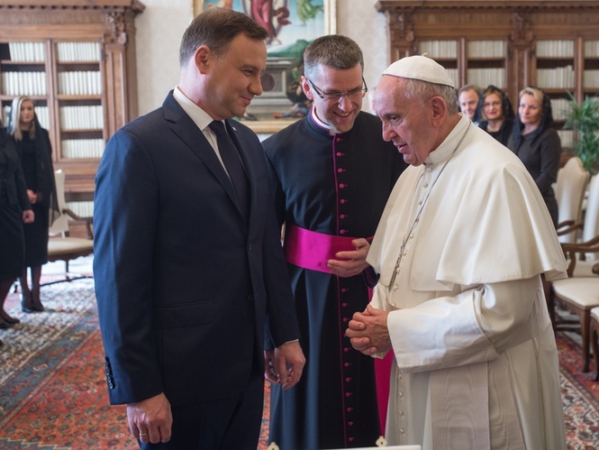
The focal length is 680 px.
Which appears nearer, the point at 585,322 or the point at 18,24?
the point at 585,322

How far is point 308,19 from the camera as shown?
823 cm

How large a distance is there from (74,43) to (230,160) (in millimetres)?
6984

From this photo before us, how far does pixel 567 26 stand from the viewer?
323 inches

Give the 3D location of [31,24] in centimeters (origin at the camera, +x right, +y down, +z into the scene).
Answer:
(-311, -232, 787)

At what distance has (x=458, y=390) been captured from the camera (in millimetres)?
1719

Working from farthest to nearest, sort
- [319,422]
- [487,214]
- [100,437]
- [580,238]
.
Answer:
[580,238]
[100,437]
[319,422]
[487,214]

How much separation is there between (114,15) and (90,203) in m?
2.22

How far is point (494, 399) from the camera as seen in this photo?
5.59 ft

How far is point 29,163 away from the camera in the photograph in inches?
226

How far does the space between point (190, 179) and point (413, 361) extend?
706mm

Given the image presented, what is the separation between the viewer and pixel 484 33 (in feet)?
26.7

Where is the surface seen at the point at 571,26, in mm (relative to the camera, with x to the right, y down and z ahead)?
(3278, -2388, 8198)

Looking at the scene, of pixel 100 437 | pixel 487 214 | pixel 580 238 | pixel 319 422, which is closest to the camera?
pixel 487 214

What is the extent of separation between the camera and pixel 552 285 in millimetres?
4474

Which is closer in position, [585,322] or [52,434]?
[52,434]

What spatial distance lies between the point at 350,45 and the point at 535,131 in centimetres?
318

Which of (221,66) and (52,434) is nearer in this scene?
(221,66)

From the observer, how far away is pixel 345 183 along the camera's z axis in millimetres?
2462

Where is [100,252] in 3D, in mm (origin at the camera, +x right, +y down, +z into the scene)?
(-458, 62, 1561)

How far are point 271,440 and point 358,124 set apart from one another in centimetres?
122

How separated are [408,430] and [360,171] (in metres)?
1.00

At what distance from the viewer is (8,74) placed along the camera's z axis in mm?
8043
